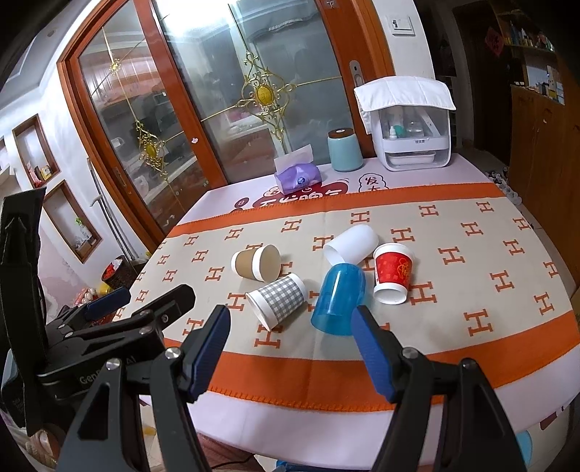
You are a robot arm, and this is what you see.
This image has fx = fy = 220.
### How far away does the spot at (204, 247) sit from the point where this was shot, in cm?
I'd estimate 62.0 cm.

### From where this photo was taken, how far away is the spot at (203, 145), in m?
0.843 m.

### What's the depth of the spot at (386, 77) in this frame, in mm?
Close to 464 mm.

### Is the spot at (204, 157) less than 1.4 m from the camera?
yes

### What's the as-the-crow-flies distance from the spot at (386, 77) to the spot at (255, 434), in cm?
I'd say 87.4 cm.

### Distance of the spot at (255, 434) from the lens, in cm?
Maybe 22.9 cm.

